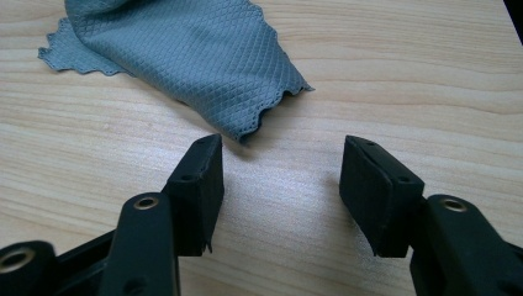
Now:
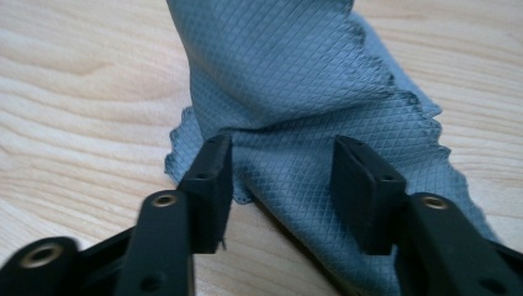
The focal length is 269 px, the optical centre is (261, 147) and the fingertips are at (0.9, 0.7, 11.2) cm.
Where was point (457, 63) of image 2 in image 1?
out of view
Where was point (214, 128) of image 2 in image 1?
[80, 17]
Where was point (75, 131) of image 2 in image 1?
out of view
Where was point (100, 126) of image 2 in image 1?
out of view
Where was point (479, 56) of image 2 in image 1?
out of view
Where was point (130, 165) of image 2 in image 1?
[9, 63]
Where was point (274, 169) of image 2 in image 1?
[130, 38]
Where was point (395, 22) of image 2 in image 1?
out of view
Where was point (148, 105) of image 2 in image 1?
[28, 22]
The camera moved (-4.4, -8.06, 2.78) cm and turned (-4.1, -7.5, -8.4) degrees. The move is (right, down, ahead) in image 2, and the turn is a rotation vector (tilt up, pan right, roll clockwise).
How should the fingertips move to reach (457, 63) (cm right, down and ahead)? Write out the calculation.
Same point in image 1: out of view, so can't triangulate
Estimated depth ≈ 14.3 cm
Right of the camera = (x − centre x) × depth ÷ focal length = (457 − 261) × 14.3 ÷ 269 = 10.4 cm
Down from the camera = (y − centre y) × depth ÷ focal length = (63 − 147) × 14.3 ÷ 269 = -4.5 cm
From the fingertips = (right, down, depth) − fingertips = (10.4, -4.5, 14.3) − (0.9, 0.7, 11.2) = (9.5, -5.2, 3.1) cm
Between the fingers? no
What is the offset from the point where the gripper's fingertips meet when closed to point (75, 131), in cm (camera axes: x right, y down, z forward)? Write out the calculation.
Same point in image 1: out of view, so can't triangulate
Estimated depth ≈ 13.6 cm
Right of the camera = (x − centre x) × depth ÷ focal length = (75 − 261) × 13.6 ÷ 269 = -9.4 cm
Down from the camera = (y − centre y) × depth ÷ focal length = (131 − 147) × 13.6 ÷ 269 = -0.8 cm
From the fingertips = (right, down, depth) − fingertips = (-9.4, -0.8, 13.6) − (0.9, 0.7, 11.2) = (-10.3, -1.5, 2.4) cm
Between the fingers? no
